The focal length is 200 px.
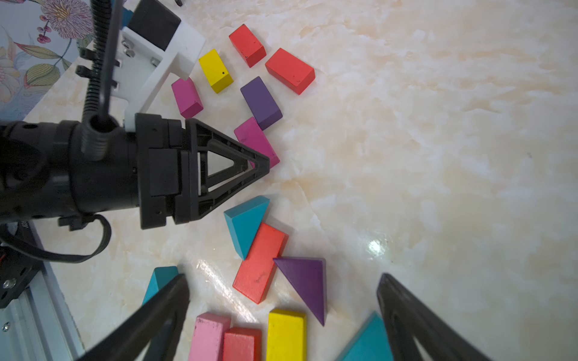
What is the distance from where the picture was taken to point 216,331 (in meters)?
0.17

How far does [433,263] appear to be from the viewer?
6.32 inches

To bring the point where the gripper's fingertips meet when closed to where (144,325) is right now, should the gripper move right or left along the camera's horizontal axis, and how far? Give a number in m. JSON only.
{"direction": "left", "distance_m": 0.044}

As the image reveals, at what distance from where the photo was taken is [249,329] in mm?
179

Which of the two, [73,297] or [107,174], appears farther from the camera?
[73,297]

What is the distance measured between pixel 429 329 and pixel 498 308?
14.3 cm

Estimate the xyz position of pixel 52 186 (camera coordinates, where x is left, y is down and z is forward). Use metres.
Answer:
(0.121, 0.007, 0.106)

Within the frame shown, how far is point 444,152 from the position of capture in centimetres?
18.3

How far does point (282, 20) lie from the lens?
0.977 feet

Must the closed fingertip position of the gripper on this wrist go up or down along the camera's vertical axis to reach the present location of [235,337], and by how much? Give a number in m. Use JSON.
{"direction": "down", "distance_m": 0.077}

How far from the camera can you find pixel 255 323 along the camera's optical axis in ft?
0.60

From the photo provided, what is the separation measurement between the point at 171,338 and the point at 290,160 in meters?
0.17

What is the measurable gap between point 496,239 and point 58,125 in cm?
30.4

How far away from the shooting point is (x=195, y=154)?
13.4cm

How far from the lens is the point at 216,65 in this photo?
0.28m

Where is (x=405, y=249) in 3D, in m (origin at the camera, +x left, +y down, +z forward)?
(-0.103, 0.060, 0.168)

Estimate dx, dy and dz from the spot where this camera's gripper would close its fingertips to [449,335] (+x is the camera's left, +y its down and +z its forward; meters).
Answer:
(-0.048, -0.007, -0.037)

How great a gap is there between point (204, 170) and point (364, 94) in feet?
0.60

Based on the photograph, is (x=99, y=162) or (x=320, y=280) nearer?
(x=99, y=162)

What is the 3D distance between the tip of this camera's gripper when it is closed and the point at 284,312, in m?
0.09

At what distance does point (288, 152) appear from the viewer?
8.91 inches

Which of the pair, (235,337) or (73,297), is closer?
(235,337)

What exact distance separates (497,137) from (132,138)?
0.940 feet

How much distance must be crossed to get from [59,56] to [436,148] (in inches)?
30.04

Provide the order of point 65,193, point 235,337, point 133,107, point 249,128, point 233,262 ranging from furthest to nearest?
1. point 249,128
2. point 233,262
3. point 235,337
4. point 133,107
5. point 65,193

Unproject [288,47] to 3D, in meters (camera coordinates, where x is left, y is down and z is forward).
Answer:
(-0.009, -0.160, 0.276)

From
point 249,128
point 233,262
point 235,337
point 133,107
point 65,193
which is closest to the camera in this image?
point 65,193
